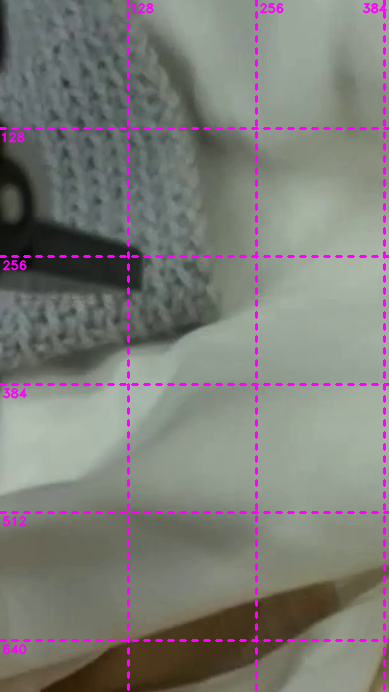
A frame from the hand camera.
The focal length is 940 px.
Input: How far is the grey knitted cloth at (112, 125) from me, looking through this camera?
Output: 23.6cm.
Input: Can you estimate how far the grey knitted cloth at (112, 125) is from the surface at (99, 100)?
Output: 0.7cm.
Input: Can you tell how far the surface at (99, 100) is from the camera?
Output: 23.7cm.
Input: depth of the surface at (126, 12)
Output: 24.1cm.
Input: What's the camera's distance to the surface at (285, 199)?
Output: 23.5cm.
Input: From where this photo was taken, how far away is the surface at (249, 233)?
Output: 23.8cm.
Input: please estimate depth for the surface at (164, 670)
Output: 23.2cm.
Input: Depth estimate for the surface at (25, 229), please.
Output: 11.9cm.
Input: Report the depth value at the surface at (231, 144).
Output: 24.3cm.
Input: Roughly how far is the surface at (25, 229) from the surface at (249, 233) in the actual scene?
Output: 12.5cm.
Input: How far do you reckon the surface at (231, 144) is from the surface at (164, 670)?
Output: 13.4cm.
